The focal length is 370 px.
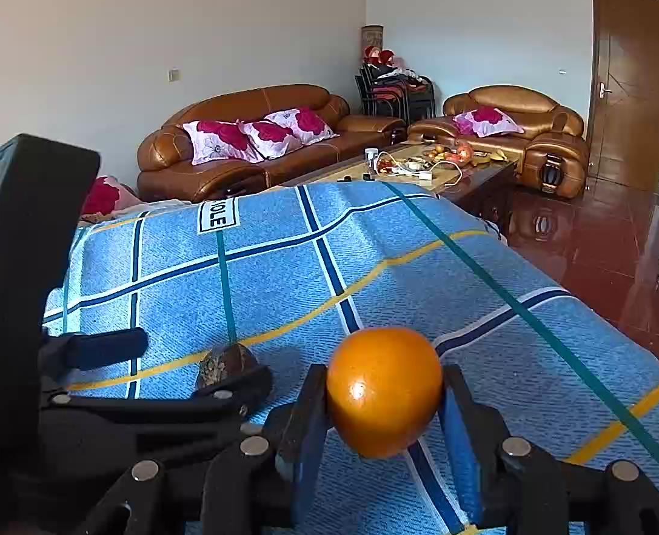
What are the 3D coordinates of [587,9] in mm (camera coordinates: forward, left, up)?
(2318, -2380, 2597)

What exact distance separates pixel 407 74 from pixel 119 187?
116.03 inches

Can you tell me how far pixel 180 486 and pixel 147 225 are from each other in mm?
288

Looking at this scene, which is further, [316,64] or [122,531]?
[316,64]

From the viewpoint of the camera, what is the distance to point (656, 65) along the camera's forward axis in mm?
2138

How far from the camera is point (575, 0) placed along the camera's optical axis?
2344 mm

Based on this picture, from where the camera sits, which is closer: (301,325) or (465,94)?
(301,325)

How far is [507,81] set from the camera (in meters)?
3.15

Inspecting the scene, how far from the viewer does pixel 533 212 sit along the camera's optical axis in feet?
7.74

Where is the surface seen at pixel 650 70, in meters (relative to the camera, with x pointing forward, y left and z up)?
(2.207, -3.015, 2.005)

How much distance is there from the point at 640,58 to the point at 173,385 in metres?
4.23

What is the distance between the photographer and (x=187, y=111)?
2444 mm

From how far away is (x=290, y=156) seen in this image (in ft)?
7.94

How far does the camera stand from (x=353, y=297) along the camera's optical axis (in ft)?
0.74

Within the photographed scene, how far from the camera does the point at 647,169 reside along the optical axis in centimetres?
265.9

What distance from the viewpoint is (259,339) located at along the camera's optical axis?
23.2 centimetres

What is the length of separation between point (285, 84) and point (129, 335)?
3510mm

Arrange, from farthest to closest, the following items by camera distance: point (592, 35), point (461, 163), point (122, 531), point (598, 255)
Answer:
point (592, 35), point (598, 255), point (461, 163), point (122, 531)

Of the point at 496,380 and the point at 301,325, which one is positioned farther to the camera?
the point at 301,325

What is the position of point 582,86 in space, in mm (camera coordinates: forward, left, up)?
(2720, -2405, 1834)

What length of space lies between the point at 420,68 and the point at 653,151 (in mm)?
2697

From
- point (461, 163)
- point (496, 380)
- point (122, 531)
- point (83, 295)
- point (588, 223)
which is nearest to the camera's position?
point (122, 531)

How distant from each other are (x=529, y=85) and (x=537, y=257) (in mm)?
2288
